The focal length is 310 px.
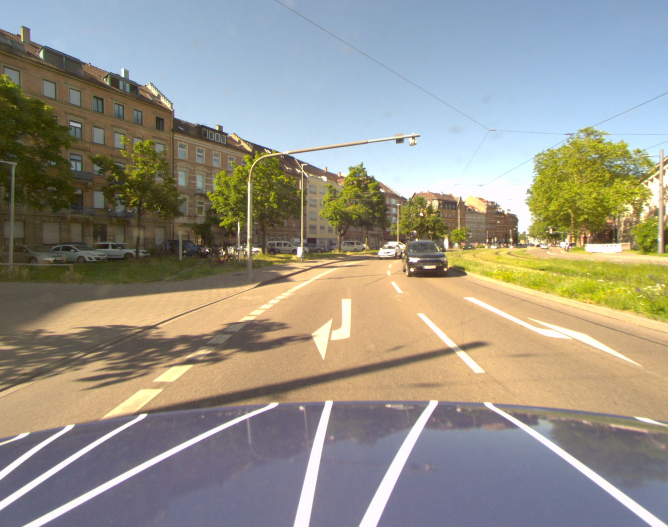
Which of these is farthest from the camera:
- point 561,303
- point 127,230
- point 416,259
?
point 127,230

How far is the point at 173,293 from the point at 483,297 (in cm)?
990

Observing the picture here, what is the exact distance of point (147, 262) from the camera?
2243cm

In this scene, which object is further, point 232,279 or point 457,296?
point 232,279

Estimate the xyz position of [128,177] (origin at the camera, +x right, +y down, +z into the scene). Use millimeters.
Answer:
(-14686, -6146, 21552)

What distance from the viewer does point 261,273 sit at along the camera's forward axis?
17472 mm

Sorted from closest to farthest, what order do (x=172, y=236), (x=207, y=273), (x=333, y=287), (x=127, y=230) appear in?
(x=333, y=287) → (x=207, y=273) → (x=127, y=230) → (x=172, y=236)

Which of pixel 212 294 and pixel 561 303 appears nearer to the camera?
pixel 561 303

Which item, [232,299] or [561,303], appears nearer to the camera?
[561,303]

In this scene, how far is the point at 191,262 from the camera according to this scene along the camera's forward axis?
2353 centimetres

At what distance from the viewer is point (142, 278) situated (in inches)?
552

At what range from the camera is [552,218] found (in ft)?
212

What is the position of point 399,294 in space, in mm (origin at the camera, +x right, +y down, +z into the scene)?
(2158, 1005, 10433)

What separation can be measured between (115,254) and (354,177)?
28953mm

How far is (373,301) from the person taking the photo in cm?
927

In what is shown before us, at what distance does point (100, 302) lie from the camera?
8632 millimetres

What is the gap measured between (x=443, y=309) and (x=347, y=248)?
4389 cm

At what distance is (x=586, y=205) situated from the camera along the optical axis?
38032 millimetres

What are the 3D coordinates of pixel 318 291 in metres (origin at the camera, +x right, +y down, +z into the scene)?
(-0.59, 1.00, 11.29)

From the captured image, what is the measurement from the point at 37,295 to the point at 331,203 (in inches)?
1456

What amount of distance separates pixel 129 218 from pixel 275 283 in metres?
28.4

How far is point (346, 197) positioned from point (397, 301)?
34.0 meters

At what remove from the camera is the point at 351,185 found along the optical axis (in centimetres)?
4327
